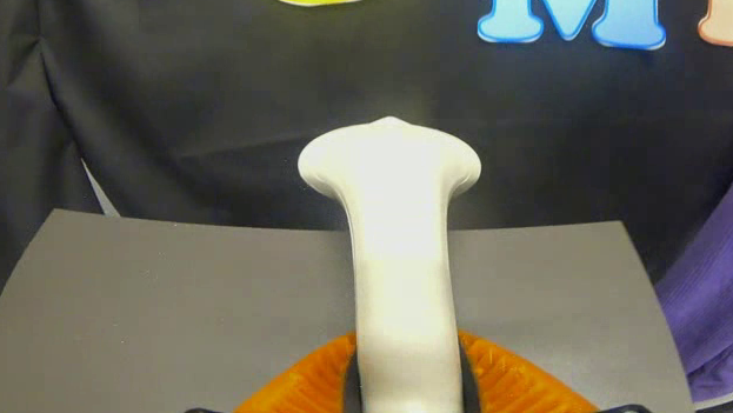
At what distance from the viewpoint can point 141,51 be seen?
55.6cm

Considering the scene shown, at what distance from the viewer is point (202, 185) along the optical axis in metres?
0.76

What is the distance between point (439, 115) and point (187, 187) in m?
0.54

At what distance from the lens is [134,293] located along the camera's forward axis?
0.25 meters

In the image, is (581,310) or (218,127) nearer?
(581,310)

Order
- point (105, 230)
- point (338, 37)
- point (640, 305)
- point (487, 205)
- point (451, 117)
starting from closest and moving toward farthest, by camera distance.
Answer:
point (640, 305) < point (105, 230) < point (338, 37) < point (451, 117) < point (487, 205)

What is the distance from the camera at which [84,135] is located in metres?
0.65

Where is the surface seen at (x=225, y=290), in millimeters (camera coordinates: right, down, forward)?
(-99, 68, 251)

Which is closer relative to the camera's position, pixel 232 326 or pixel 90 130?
pixel 232 326

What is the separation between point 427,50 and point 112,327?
60.6cm

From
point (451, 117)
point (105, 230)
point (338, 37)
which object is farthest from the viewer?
point (451, 117)

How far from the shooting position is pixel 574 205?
76.4 centimetres

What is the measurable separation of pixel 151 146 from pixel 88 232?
17.71 inches

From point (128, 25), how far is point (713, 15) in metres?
1.10

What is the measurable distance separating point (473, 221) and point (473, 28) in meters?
0.46

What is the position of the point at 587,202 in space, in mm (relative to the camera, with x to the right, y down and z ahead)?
(488, 0, 757)

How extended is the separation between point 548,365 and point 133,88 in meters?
0.77

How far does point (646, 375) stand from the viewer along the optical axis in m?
0.16

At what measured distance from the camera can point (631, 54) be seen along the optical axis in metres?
0.52

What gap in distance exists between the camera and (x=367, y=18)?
54.5 centimetres

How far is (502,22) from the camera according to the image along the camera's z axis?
0.54 meters

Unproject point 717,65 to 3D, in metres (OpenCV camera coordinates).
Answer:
(0.699, -0.310, 0.480)

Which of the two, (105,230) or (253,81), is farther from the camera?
(253,81)
